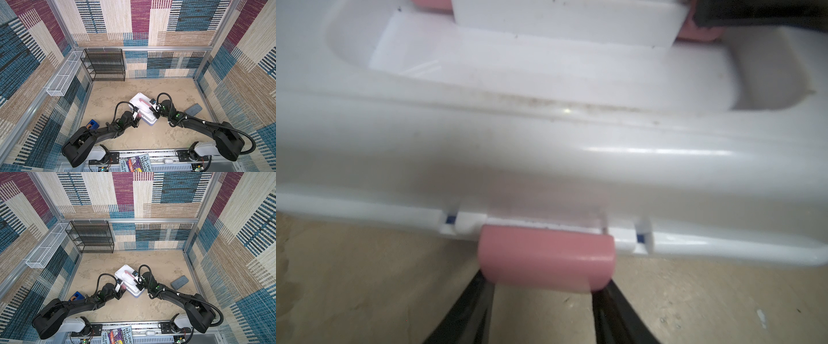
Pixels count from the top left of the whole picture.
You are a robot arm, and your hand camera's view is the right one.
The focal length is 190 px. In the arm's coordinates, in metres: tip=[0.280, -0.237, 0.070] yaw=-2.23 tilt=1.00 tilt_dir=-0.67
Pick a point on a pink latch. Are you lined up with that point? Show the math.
Pink latch: pixel (546, 256)
Going straight down, the gripper lands at: (539, 277)
Offset right in the picture ~ 0.001 m
Offset up in the picture ~ 0.005 m
Picture right, in the arm's axes = (cos(yaw), sin(yaw)) = (cos(-2.23), sin(-2.23)) = (-0.612, -0.790)
Picture up, in the arm's axes = (-sin(yaw), cos(yaw)) = (0.790, -0.612)
Move = offset right * picture right + offset up * picture up = 0.001 * (-0.612, -0.790) + 0.005 * (0.790, -0.612) = (0.003, -0.004) m
New position = tip + move = (0.280, -0.237) + (0.003, -0.004) = (0.283, -0.241) m
Distance to move = sqrt(0.003**2 + (-0.004)**2) = 0.005 m
Lined up (within 0.02 m)? 0.005 < 0.02, so yes
